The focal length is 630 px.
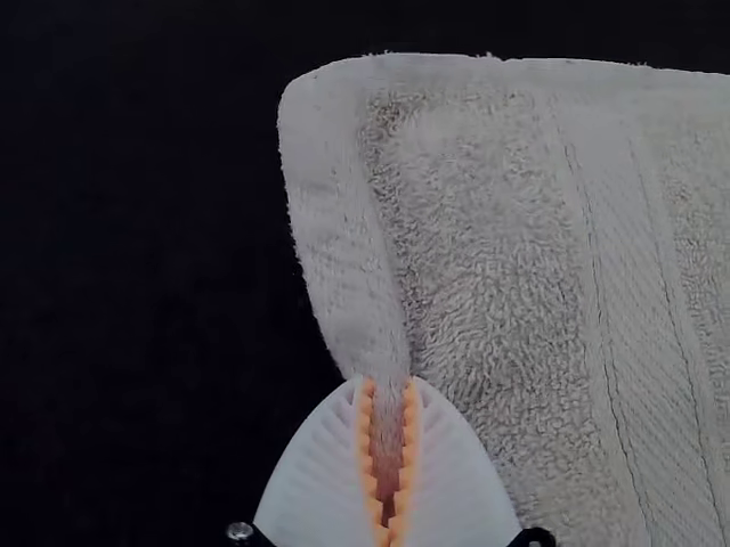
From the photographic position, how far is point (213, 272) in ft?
0.428

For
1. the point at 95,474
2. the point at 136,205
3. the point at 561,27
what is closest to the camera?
the point at 95,474

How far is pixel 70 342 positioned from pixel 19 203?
0.044m

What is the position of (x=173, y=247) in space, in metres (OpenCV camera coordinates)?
(-0.049, -0.008, 0.133)

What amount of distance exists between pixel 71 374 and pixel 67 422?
0.011 m

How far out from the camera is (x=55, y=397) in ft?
0.387

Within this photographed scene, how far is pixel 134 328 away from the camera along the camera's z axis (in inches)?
4.92

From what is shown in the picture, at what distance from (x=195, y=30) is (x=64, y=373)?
10.1 centimetres

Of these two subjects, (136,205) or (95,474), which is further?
(136,205)

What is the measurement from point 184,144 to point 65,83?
5.3 centimetres

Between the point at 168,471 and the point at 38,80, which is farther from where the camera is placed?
the point at 38,80

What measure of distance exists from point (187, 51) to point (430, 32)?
0.220 feet

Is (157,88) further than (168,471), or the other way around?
(157,88)

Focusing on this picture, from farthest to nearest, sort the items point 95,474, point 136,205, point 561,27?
point 561,27, point 136,205, point 95,474

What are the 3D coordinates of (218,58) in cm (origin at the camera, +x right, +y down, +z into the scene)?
(-4.7, -6.1, 15.3)

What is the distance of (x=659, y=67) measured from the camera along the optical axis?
0.155m

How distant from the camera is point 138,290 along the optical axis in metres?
0.128

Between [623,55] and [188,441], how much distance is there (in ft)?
0.488

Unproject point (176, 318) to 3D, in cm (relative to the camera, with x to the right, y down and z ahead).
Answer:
(-4.6, 0.7, 12.6)

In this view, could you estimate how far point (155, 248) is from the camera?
5.22 inches

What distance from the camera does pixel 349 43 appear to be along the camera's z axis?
6.15 inches

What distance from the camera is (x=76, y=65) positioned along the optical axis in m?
0.156

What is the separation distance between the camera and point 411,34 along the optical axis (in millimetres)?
157
